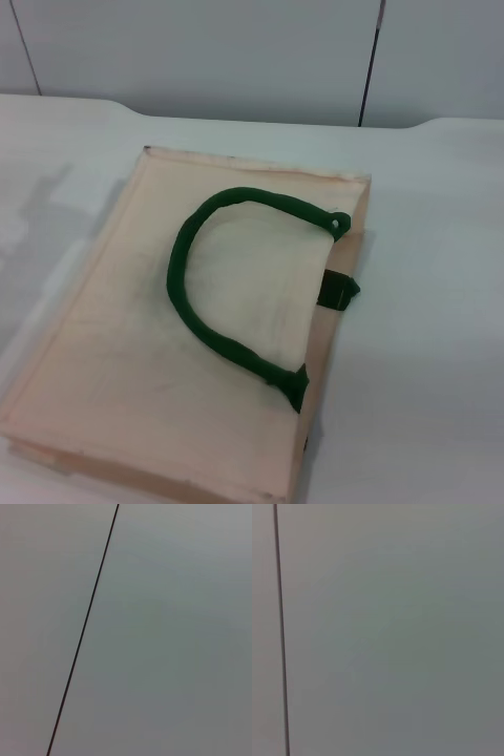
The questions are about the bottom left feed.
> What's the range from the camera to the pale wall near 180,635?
36.2 centimeters
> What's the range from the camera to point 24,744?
29.9 centimeters
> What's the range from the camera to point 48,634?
33.2 centimeters
